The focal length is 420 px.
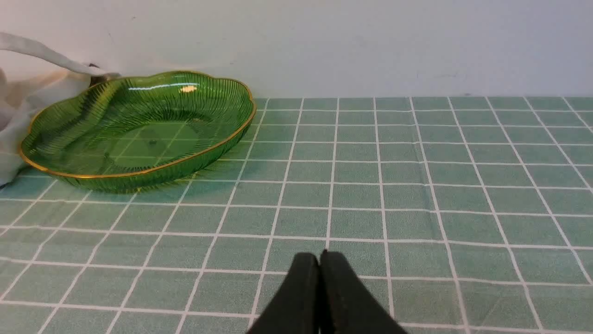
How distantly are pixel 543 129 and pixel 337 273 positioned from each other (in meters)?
0.473

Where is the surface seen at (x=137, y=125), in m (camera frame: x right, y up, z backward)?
(-0.211, 0.062, -0.531)

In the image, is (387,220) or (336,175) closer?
(387,220)

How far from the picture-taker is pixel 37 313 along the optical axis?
0.985 feet

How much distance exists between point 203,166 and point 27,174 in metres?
0.191

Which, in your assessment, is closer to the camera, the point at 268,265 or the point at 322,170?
the point at 268,265

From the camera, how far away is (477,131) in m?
0.487

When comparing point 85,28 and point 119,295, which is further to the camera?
point 85,28

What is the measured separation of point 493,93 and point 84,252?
51.0 centimetres

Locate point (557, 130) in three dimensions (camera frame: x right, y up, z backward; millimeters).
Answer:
(286, 51, -481)

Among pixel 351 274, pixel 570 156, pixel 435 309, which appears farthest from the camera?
pixel 570 156

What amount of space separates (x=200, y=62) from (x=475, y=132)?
1.186ft

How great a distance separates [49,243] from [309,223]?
0.222 meters

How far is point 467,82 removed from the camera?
1.815ft

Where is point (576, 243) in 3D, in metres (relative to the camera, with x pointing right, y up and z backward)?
(0.215, -0.055, -0.334)

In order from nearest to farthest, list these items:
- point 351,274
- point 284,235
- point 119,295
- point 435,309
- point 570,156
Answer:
point 351,274
point 435,309
point 119,295
point 284,235
point 570,156

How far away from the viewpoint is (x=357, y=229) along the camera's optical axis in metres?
0.359

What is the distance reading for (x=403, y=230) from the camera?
1.167ft

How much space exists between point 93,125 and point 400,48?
0.394 m

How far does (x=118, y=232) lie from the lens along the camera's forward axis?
36.9 centimetres

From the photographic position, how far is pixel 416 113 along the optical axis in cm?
53.2

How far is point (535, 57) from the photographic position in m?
0.525

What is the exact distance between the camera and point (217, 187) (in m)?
0.419
